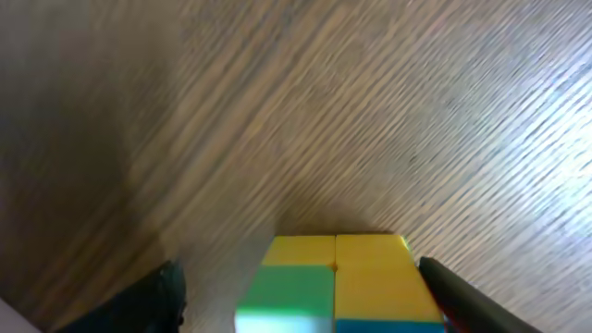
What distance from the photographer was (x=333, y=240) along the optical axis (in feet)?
0.37

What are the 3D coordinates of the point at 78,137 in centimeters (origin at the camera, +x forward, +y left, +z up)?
(12.5, 9.1, 1.2)

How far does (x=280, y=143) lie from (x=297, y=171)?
1.2 centimetres

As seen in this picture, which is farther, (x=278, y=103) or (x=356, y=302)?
(x=278, y=103)

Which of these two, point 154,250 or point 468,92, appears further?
point 154,250

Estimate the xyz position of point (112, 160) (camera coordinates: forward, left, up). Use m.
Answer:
(0.125, 0.076, 0.002)

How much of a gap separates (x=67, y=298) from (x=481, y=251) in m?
0.18

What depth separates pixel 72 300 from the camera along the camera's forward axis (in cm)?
14.0

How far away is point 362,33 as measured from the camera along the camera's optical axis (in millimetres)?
104

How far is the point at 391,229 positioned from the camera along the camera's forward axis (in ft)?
0.38

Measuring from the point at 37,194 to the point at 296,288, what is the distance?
129 millimetres

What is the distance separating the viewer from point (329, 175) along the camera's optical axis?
4.48 inches

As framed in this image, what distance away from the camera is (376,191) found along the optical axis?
11.3cm

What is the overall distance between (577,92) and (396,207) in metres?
0.07

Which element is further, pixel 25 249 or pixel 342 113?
pixel 25 249

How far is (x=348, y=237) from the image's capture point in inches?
4.49

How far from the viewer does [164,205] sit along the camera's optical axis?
125 mm

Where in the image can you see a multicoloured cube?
(371, 277)
